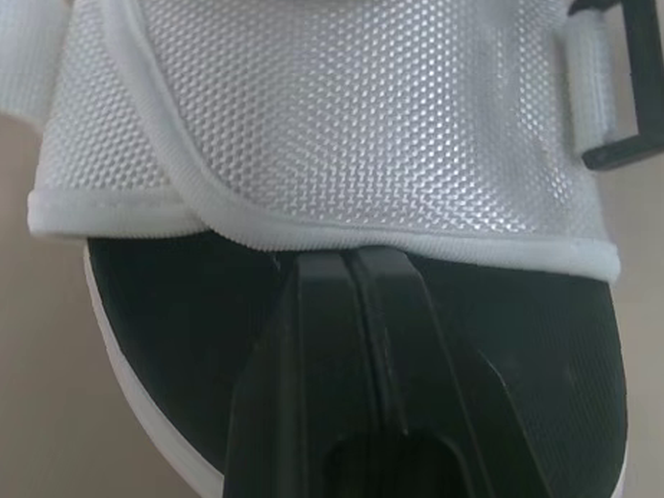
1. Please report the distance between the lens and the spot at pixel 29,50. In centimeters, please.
10.4
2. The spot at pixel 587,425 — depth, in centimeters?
10.2
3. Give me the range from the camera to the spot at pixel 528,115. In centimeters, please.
10.9
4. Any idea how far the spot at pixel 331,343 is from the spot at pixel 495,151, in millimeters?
56
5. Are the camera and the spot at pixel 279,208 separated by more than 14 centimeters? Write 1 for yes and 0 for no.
0
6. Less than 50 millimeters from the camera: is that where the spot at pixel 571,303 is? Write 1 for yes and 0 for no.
0
